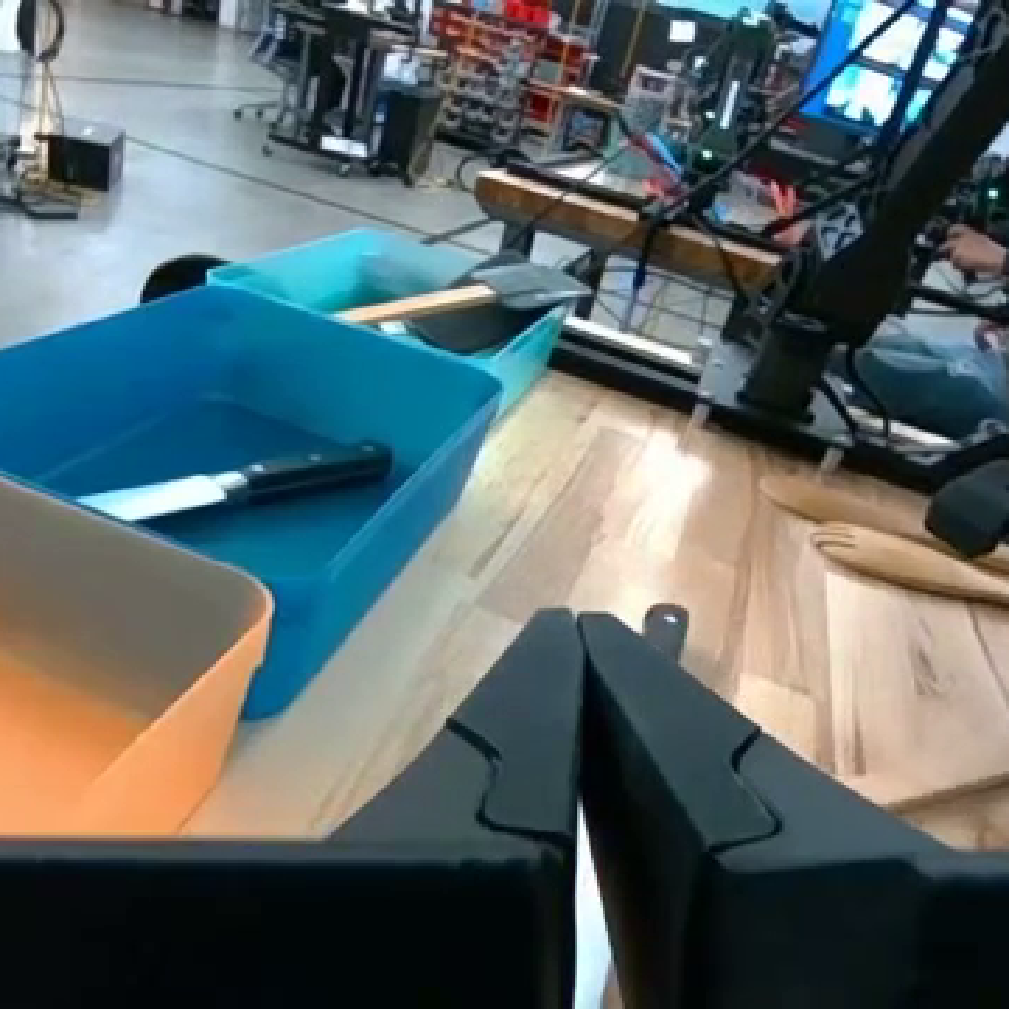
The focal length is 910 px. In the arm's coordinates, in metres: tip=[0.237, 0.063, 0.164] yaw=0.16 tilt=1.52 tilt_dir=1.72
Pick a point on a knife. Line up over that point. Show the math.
Knife: at (357, 463)
Spot straight below the gripper: below the image
Error right in the image ≈ -0.056 m
Error up in the image ≈ 0.368 m
Image right, in the arm's axes = (cos(yaw), sin(yaw)) = (cos(0.16), sin(0.16)) = (0.987, 0.159)
Image up, in the arm's axes = (-sin(yaw), cos(yaw)) = (-0.159, 0.987)
Move = error right · image right + error up · image up = -0.056 · (0.987, 0.159) + 0.368 · (-0.159, 0.987) = (-0.114, 0.354) m
New position = tip + move = (0.237, 0.063) + (-0.114, 0.354) = (0.123, 0.417) m
Distance to move = √((-0.114)² + 0.354²) = 0.372 m
Lined up to begin with (within 0.02 m)? 0.372 ≥ 0.02, so no
